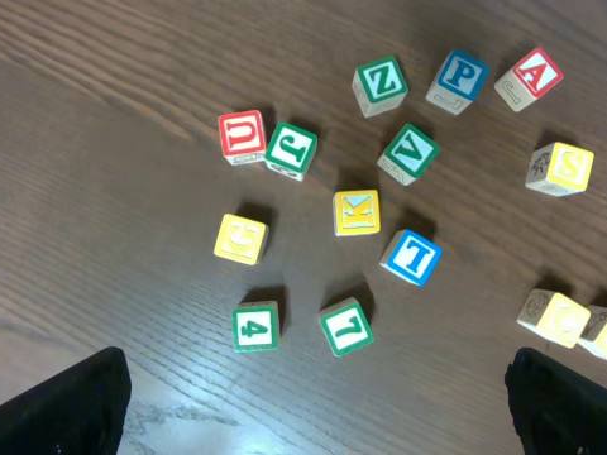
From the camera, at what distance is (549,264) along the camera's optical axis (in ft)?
1.028

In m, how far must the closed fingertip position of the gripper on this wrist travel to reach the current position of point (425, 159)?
0.227

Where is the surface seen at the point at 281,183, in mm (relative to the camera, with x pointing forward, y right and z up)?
(320, -17, 34)

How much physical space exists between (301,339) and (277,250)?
0.070m

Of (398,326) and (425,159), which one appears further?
(398,326)

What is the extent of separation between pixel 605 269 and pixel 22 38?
1.628 feet

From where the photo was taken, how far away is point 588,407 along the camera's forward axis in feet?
0.222

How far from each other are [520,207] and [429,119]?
0.327 ft

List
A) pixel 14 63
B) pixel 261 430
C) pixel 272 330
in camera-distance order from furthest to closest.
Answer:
pixel 14 63 → pixel 261 430 → pixel 272 330

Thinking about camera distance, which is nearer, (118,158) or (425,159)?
(425,159)

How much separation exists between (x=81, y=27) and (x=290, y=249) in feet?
0.801

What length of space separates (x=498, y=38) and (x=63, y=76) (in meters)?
0.349

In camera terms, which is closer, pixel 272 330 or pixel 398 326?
pixel 272 330

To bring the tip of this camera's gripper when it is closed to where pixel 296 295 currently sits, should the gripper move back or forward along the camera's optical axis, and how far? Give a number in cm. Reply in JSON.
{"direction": "forward", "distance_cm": 21.9}

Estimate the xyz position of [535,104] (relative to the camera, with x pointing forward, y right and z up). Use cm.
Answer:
(32.2, 18.6, 9.9)

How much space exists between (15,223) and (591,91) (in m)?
0.466

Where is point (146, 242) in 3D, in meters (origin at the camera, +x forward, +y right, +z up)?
(0.318, -0.121, -0.011)

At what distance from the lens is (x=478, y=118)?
321mm

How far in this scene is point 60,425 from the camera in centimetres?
7.2

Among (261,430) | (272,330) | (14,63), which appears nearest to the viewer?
(272,330)

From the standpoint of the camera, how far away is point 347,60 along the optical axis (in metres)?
0.326

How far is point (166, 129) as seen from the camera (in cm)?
32.4

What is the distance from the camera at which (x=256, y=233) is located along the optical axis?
0.287m

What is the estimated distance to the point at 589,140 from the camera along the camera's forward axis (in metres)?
0.319

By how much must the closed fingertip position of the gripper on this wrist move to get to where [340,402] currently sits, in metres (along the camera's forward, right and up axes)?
(0.214, 0.026, -0.099)

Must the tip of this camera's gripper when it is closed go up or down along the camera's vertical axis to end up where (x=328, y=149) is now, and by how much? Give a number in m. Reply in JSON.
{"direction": "up", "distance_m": 0.094}

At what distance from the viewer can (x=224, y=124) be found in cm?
29.2
